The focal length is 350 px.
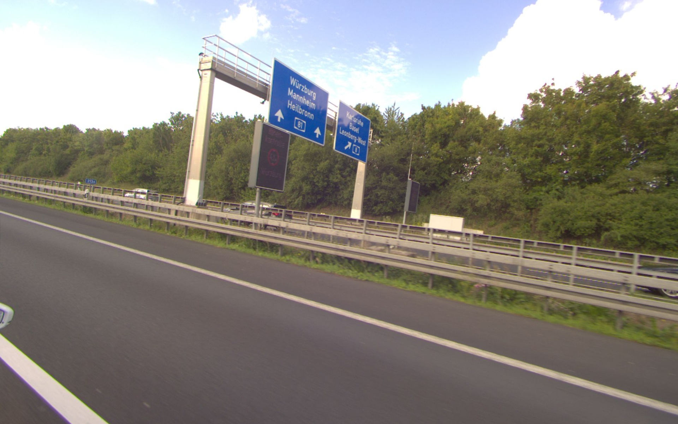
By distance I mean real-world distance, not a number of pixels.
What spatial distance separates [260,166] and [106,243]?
5.82 metres

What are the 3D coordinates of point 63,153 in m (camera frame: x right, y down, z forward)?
(-56.97, -13.39, 71.63)

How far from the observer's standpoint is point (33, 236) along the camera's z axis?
9.37m

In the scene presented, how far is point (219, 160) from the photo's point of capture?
148ft

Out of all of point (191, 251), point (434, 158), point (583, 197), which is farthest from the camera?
point (434, 158)

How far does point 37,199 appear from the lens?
23.2 metres

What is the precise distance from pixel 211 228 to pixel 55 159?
7866 cm

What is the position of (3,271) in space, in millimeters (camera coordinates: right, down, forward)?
(-5408, 770, 5592)

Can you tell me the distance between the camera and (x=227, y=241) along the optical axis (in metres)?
13.6

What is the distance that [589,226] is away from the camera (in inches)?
944

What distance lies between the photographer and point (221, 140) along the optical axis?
47.6 meters

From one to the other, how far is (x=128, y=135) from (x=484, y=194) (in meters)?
76.9

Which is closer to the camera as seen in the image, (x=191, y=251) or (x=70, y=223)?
(x=191, y=251)

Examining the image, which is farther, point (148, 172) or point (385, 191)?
point (148, 172)

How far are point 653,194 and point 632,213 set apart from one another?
1.59 m

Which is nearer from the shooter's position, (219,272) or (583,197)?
(219,272)

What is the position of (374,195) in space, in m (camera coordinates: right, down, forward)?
(3.16, -2.32, 32.75)

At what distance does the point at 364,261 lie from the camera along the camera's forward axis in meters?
10.4

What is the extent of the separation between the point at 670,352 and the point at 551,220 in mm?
21189

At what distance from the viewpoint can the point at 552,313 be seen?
8.03m

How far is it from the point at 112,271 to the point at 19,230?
6380 mm

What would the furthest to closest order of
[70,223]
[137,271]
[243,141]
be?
[243,141] → [70,223] → [137,271]

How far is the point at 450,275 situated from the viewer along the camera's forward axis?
8.74 meters
